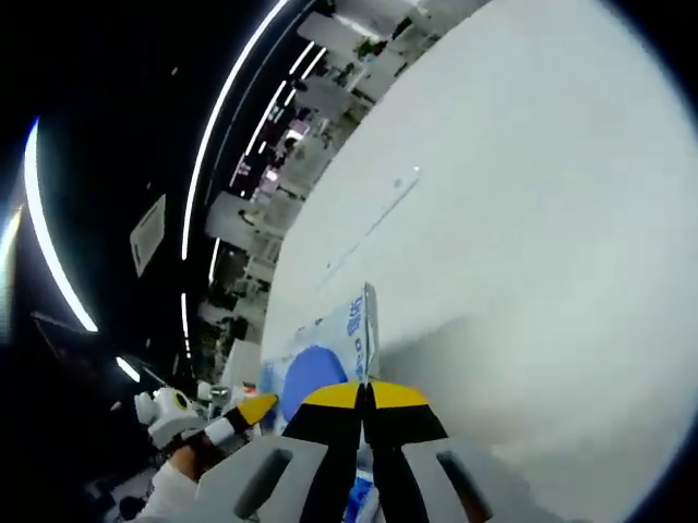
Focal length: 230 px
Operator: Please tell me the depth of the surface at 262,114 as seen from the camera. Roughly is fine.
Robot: Approx. 3.8 meters
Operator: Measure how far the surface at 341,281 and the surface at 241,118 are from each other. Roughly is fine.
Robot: Approx. 5.4 meters
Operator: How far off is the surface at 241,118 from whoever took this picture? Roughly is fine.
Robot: Approx. 3.7 meters
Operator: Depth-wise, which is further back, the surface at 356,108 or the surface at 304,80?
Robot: The surface at 356,108
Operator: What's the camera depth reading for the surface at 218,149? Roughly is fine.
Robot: Approx. 3.9 meters
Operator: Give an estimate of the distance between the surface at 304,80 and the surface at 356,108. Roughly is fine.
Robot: Approx. 0.7 meters
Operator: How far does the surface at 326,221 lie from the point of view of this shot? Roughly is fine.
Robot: Approx. 0.6 meters
